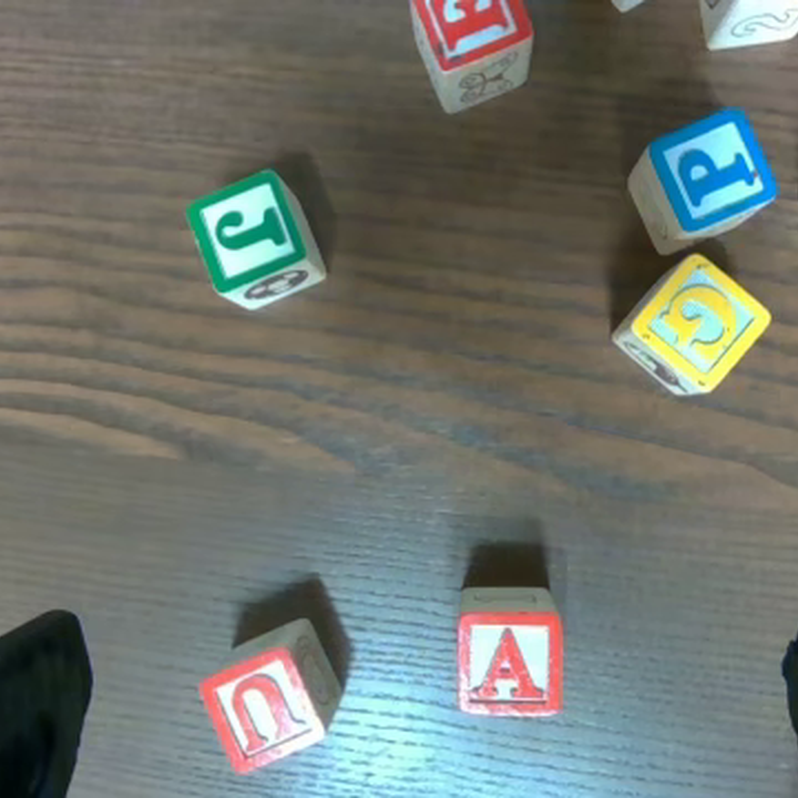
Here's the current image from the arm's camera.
Question: Is the yellow cube less than 26 cm away from the gripper tips or not? (Y/N)
Answer: Y.

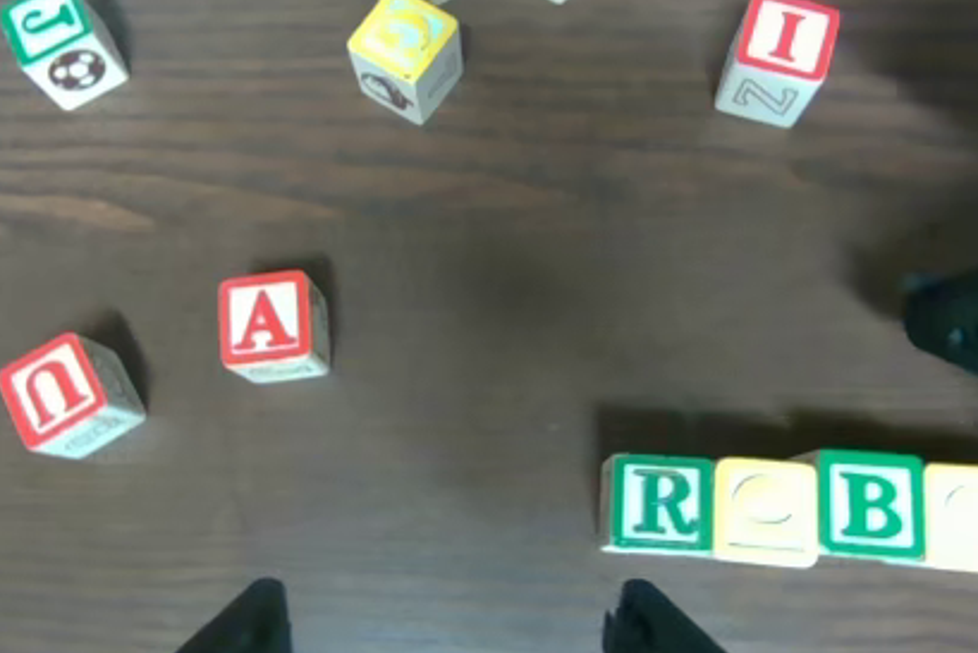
Question: Is the yellow cube less than 10 cm away from the gripper tips or not? (Y/N)
Answer: N.

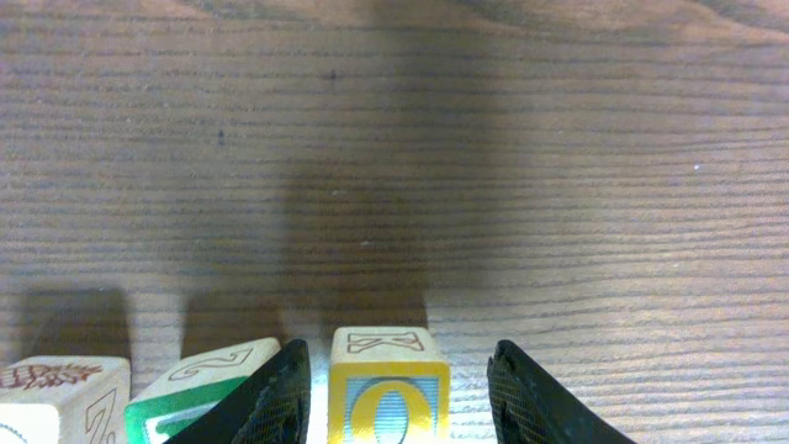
Question: Is the green-edged cube at (196,394) less than 2 cm away from the gripper tips or not? (Y/N)
Answer: N.

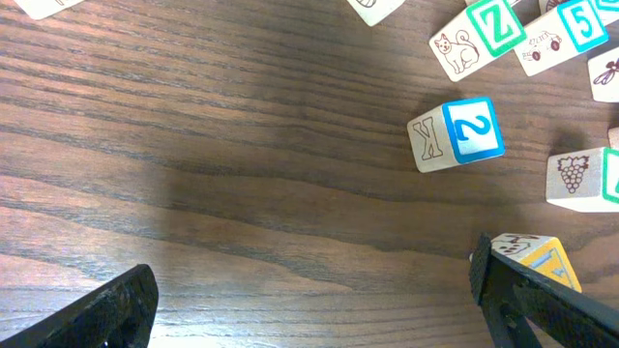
Question: Is the yellow cube at (536,260) less than 20 cm away from the gripper tips or not? (Y/N)
Answer: Y.

